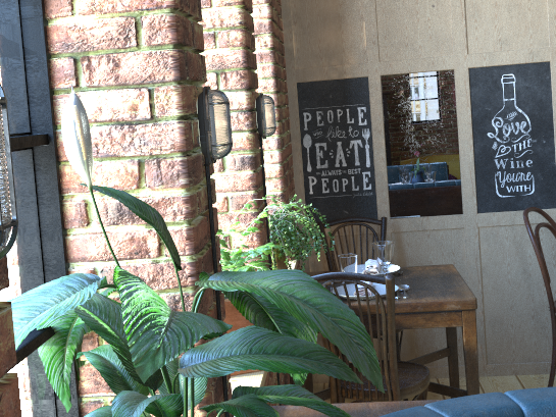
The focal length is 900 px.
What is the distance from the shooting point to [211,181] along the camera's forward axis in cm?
190

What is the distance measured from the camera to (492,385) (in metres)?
4.76

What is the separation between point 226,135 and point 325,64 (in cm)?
311

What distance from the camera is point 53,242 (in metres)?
1.66

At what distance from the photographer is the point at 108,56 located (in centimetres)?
163

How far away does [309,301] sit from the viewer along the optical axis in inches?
49.7

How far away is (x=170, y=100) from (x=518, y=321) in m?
3.66

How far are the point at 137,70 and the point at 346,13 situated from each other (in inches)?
129

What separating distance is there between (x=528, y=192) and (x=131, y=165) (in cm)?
352

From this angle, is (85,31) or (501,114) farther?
(501,114)

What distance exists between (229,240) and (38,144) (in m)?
1.35

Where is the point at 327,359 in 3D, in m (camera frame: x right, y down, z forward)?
(0.07, 0.22, 1.32)

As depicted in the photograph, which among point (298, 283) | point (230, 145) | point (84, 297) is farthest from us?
point (230, 145)

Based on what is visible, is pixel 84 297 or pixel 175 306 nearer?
pixel 84 297

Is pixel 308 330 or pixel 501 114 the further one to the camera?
pixel 501 114

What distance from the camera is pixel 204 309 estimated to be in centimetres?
171

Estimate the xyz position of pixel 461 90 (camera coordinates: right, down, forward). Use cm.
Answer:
(96, -62, 475)

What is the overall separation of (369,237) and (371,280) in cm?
170

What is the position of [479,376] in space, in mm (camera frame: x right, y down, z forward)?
(1078, 896, 4921)

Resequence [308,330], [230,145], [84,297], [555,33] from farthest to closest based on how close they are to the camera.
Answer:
[555,33] → [230,145] → [308,330] → [84,297]

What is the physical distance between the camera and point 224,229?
2885mm

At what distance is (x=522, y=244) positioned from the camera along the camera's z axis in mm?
4832

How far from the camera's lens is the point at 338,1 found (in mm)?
4747
